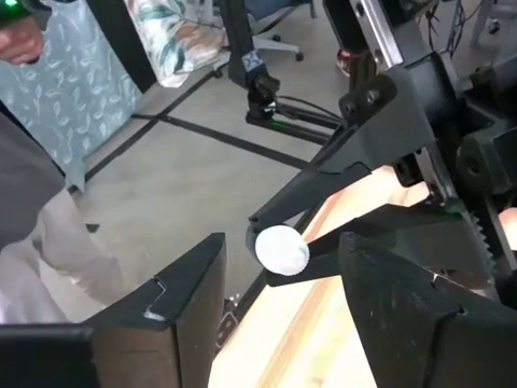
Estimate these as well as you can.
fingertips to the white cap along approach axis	0.5in
